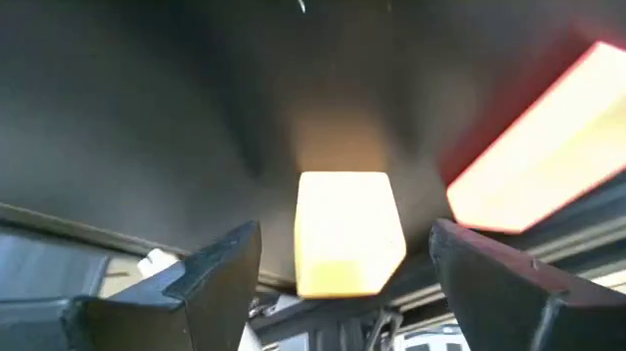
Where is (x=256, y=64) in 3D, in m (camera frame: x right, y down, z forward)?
(-0.014, -0.028, 0.081)

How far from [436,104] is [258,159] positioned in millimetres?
59

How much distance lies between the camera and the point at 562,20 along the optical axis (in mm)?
76

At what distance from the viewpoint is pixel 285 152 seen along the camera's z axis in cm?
10.7

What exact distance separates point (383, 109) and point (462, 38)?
2.7 cm

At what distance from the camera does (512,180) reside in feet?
0.348

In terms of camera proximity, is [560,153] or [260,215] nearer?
[560,153]

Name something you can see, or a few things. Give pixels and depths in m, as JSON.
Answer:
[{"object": "red block", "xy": [537, 152], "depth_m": 0.097}]

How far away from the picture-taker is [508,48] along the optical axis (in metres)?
0.081

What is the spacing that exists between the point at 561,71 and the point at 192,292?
0.354 feet

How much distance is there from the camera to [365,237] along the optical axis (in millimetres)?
102

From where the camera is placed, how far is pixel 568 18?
7.5 cm

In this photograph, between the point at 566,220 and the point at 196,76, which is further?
the point at 566,220

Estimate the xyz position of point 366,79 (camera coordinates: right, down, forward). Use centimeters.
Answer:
(1.4, -2.6, 8.6)

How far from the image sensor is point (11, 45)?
74mm

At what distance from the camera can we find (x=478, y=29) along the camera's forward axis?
0.076 metres

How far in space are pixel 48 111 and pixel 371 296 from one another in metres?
0.164

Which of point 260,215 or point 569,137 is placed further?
point 260,215
